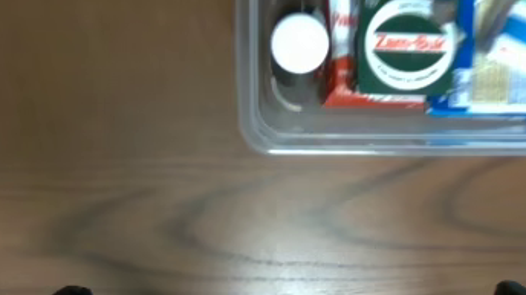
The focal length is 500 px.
The breadth of the white cap is about 3.2 cm.
